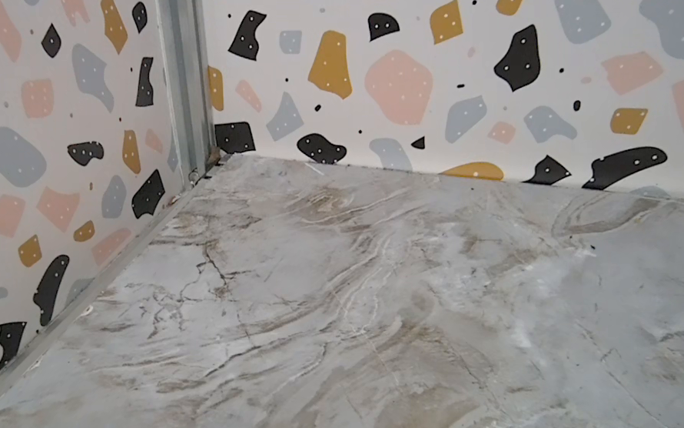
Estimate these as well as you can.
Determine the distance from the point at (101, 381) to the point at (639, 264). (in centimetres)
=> 34.2 cm
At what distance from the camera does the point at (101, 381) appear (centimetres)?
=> 26.3 cm
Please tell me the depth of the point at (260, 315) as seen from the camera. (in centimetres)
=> 32.0 cm
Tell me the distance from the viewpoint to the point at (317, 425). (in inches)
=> 9.8 in
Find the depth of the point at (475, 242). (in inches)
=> 15.7 in
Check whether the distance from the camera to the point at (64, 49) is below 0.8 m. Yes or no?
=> yes
